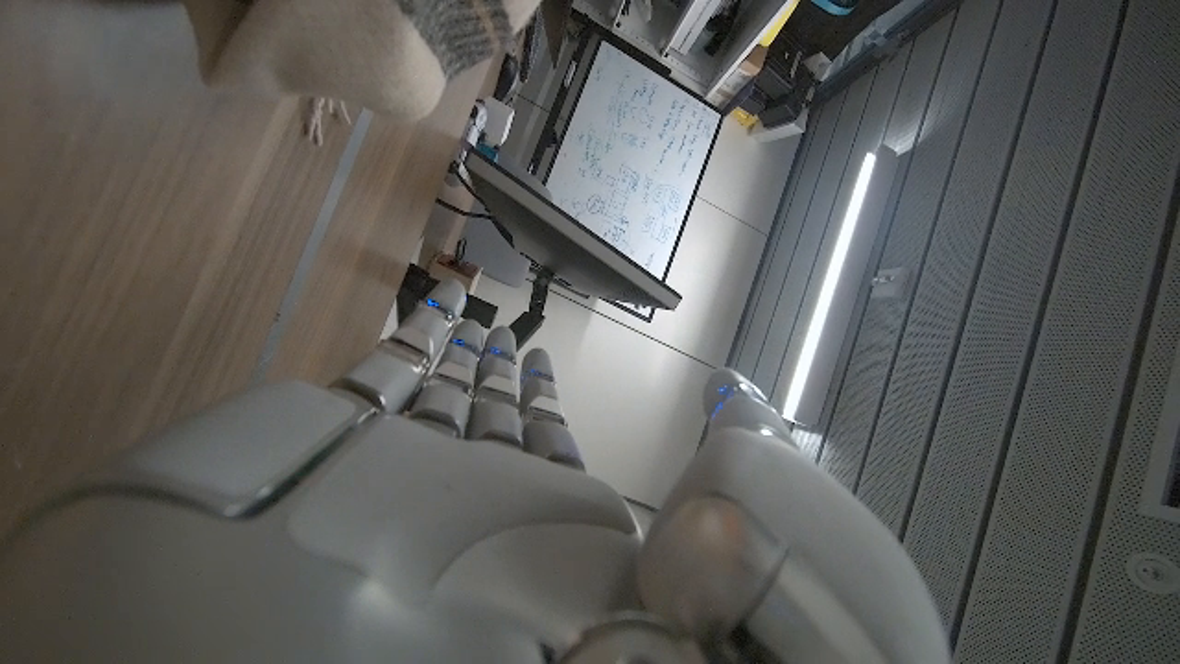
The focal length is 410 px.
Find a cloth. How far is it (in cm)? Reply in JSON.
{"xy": [351, 45], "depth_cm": 12.4}
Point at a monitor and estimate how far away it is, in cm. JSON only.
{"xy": [554, 237], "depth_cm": 63.6}
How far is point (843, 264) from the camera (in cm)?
183.2
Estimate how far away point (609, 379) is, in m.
2.363
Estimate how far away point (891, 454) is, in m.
1.435
